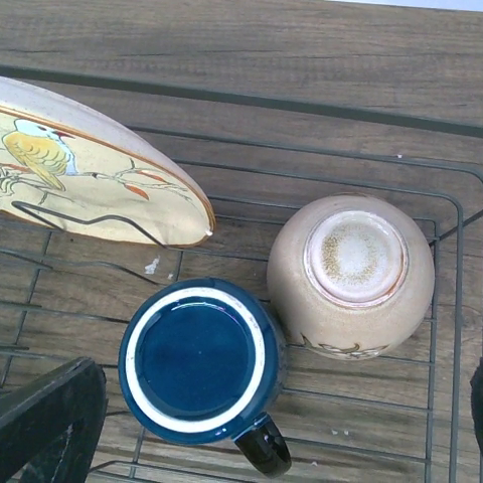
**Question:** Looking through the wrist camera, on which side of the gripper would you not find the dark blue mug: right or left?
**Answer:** right

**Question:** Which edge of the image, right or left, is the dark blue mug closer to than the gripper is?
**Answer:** left

